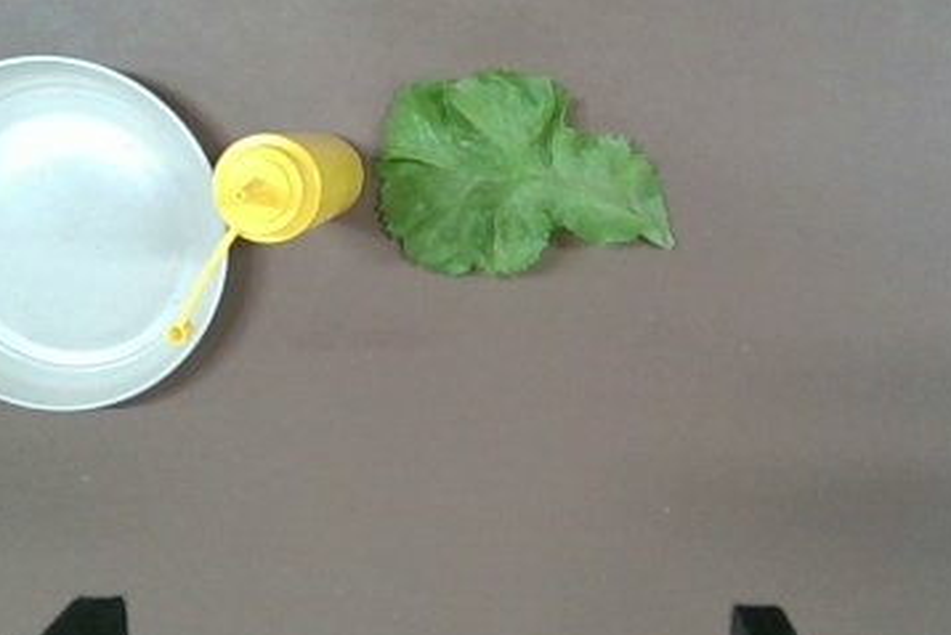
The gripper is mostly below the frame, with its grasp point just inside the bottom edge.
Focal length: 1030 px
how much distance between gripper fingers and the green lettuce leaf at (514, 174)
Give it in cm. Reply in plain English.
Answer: Measured from the fingertips, the green lettuce leaf at (514, 174) is 40.7 cm away.
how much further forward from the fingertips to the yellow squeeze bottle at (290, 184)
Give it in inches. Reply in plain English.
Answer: The yellow squeeze bottle at (290, 184) lies ahead of the gripper tips, along the gripper axis, by 10.9 in.
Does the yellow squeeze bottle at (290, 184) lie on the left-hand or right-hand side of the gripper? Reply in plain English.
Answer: The lateral correction needed for the yellow squeeze bottle at (290, 184) is to the left.
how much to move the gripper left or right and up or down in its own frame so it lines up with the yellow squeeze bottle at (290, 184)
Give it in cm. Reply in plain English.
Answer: The in-plane displacement from the gripper axis to the yellow squeeze bottle at (290, 184) amounts to 7.7 cm left and 5.7 cm up.
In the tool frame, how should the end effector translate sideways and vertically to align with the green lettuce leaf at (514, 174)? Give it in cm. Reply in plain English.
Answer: The alignment correction needed for the green lettuce leaf at (514, 174) in the end effector's frame is 1.9 cm right and 5.7 cm up.
